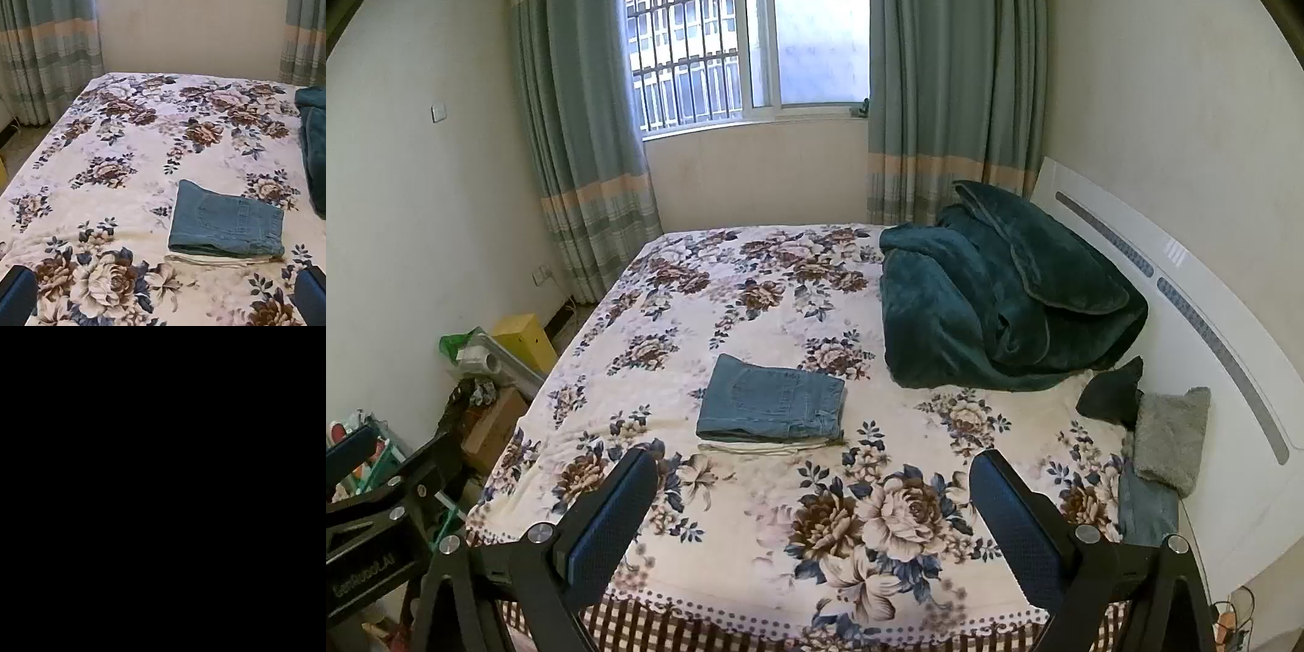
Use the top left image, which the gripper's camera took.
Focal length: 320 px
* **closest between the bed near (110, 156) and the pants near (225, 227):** The pants
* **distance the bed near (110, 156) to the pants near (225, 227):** 0.525 m
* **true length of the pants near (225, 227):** 0.312 m
